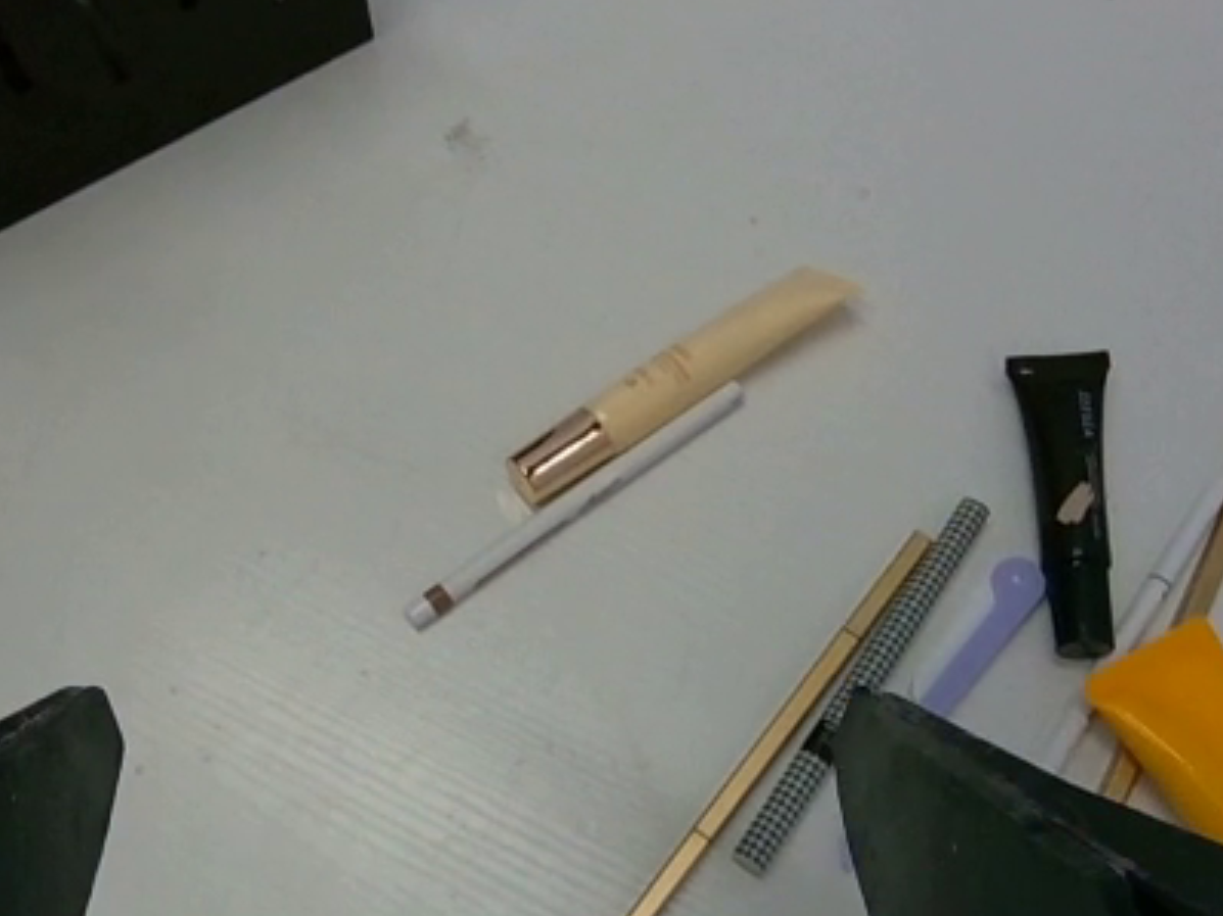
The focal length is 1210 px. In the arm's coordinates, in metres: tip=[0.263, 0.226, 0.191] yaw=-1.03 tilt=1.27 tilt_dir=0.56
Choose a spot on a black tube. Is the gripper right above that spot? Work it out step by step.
Black tube: pixel (1065, 497)
Where the gripper would land: (528, 912)
Error right in the image ≈ 0.157 m
Error up in the image ≈ 0.111 m
Image right, in the arm's axes = (cos(yaw), sin(yaw)) = (cos(-1.03), sin(-1.03)) = (0.515, -0.857)
Image up, in the arm's axes = (-sin(yaw), cos(yaw)) = (0.857, 0.515)
Move = error right · image right + error up · image up = 0.157 · (0.515, -0.857) + 0.111 · (0.857, 0.515) = (0.176, -0.077) m
New position = tip + move = (0.263, 0.226) + (0.176, -0.077) = (0.439, 0.149) m
Distance to move = √(0.176² + (-0.077)²) = 0.192 m
Lined up (within 0.02 m)? 0.192 ≥ 0.02, so no
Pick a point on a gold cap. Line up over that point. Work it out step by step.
Gold cap: pixel (688, 381)
Where the gripper would land: (528, 912)
Error right in the image ≈ 0.053 m
Error up in the image ≈ 0.154 m
Image right, in the arm's axes = (cos(yaw), sin(yaw)) = (cos(-1.03), sin(-1.03)) = (0.515, -0.857)
Image up, in the arm's axes = (-sin(yaw), cos(yaw)) = (0.857, 0.515)
Move = error right · image right + error up · image up = 0.053 · (0.515, -0.857) + 0.154 · (0.857, 0.515) = (0.159, 0.034) m
New position = tip + move = (0.263, 0.226) + (0.159, 0.034) = (0.422, 0.260) m
Distance to move = √(0.159² + 0.034²) = 0.163 m
Lined up already (within 0.02 m)? 0.163 ≥ 0.02, so no
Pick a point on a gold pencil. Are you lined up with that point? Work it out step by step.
Gold pencil: pixel (770, 752)
Where the gripper would land: (528, 912)
Error right in the image ≈ 0.068 m
Error up in the image ≈ 0.041 m
Image right, in the arm's axes = (cos(yaw), sin(yaw)) = (cos(-1.03), sin(-1.03)) = (0.515, -0.857)
Image up, in the arm's axes = (-sin(yaw), cos(yaw)) = (0.857, 0.515)
Move = error right · image right + error up · image up = 0.068 · (0.515, -0.857) + 0.041 · (0.857, 0.515) = (0.070, -0.037) m
New position = tip + move = (0.263, 0.226) + (0.070, -0.037) = (0.333, 0.189) m
Distance to move = √(0.070² + (-0.037)²) = 0.079 m
Lined up (within 0.02 m)? 0.079 ≥ 0.02, so no
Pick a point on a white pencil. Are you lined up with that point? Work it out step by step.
White pencil: pixel (574, 507)
Where the gripper would land: (528, 912)
Error right in the image ≈ 0.017 m
Error up in the image ≈ 0.118 m
Image right, in the arm's axes = (cos(yaw), sin(yaw)) = (cos(-1.03), sin(-1.03)) = (0.515, -0.857)
Image up, in the arm's axes = (-sin(yaw), cos(yaw)) = (0.857, 0.515)
Move = error right · image right + error up · image up = 0.017 · (0.515, -0.857) + 0.118 · (0.857, 0.515) = (0.110, 0.046) m
New position = tip + move = (0.263, 0.226) + (0.110, 0.046) = (0.373, 0.272) m
Distance to move = √(0.110² + 0.046²) = 0.119 m
Lined up (within 0.02 m)? 0.119 ≥ 0.02, so no
